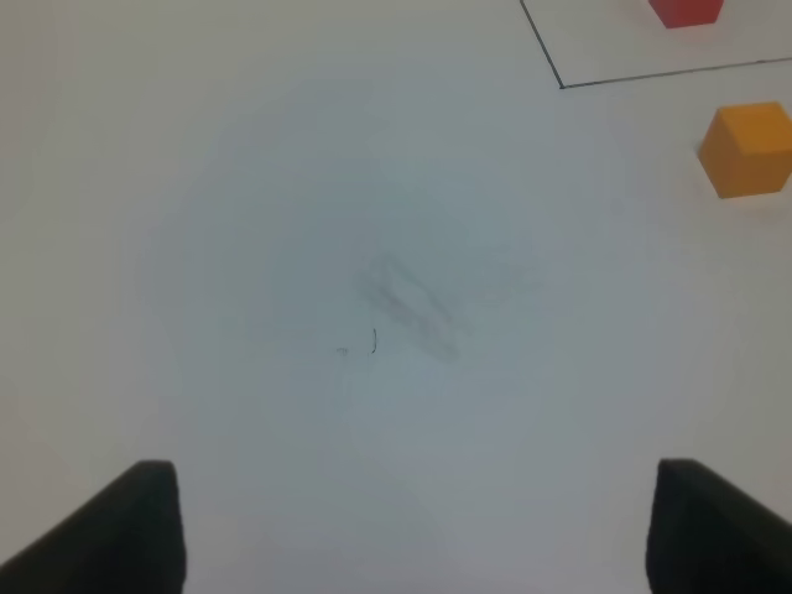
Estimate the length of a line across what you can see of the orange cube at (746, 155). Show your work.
True size ≈ 5.5 cm
Opposite edges: (742, 105), (750, 195)
Size in the image = √((750 − 742)² + (195 − 105)²) = 90 px
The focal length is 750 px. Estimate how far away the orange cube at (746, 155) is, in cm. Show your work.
Depth = focal length × true size ÷ size in the image = 750 × 5.5 ÷ 90 = 45.8 cm
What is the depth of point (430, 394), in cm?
39.1
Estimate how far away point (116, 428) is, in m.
0.379
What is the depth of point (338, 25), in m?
0.561
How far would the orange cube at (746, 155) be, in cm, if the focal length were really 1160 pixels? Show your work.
Depth = focal length × true size ÷ size in the image = 1160 × 5.5 ÷ 90 = 70.9 cm
